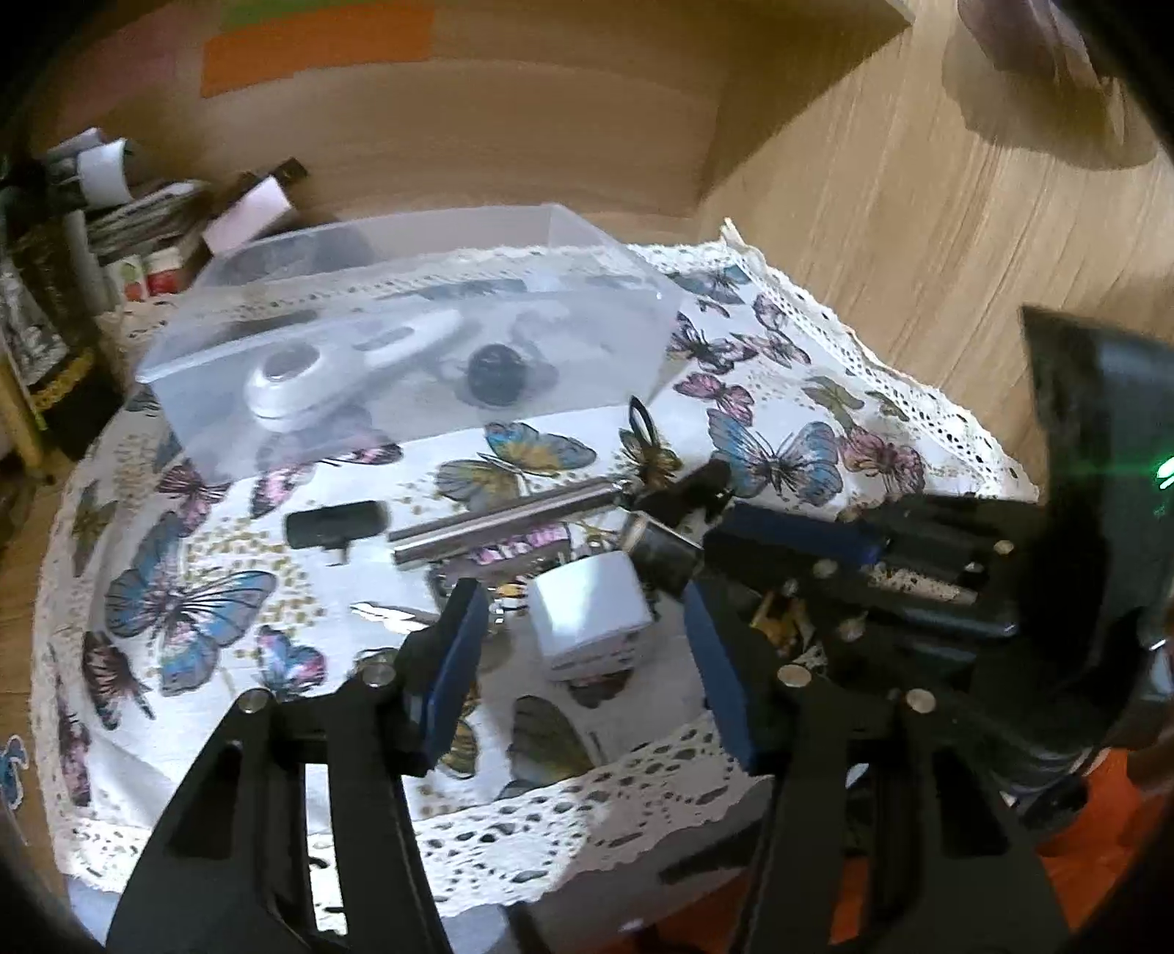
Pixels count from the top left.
Prompt: If we want the metal bar and the white gadget less likely to touch, which way should the white gadget be nudged sideways in the picture, right or left?
A) right
B) left
Response: B

Prompt: Which way should the white gadget slide to get closer to the centre of the photo, left or right?
A) right
B) left
Response: A

